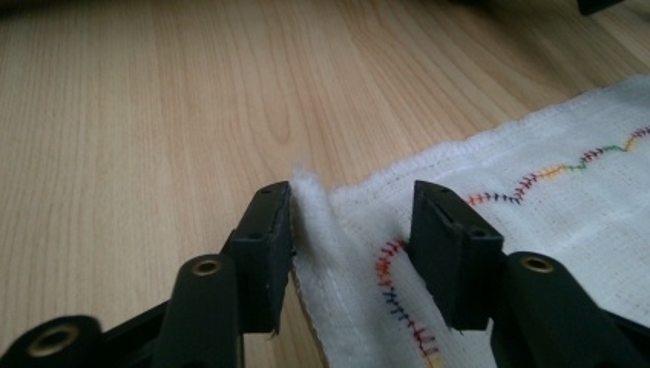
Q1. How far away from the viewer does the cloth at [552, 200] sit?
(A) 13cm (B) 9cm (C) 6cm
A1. (A) 13cm

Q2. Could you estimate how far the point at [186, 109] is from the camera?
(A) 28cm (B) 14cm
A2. (B) 14cm

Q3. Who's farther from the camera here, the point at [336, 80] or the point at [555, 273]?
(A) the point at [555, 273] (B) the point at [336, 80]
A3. (B) the point at [336, 80]

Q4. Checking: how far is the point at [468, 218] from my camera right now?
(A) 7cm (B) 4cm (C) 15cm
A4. (A) 7cm

